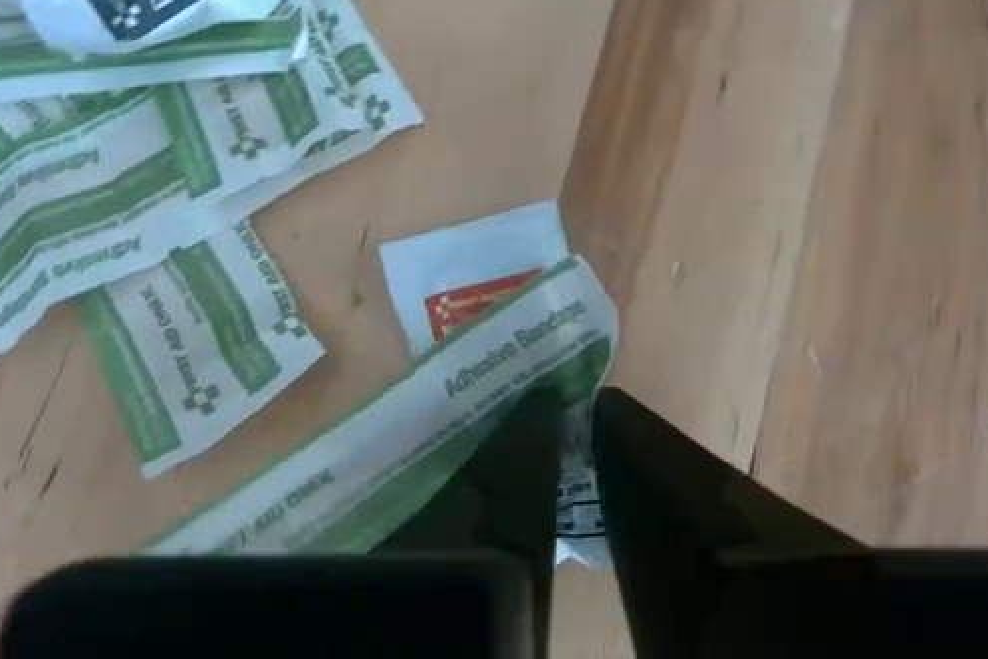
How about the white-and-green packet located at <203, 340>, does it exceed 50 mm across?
No

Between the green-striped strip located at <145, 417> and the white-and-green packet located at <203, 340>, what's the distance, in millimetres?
15 mm

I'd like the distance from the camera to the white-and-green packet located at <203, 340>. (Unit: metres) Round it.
0.10 m

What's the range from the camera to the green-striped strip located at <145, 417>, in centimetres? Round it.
10 cm

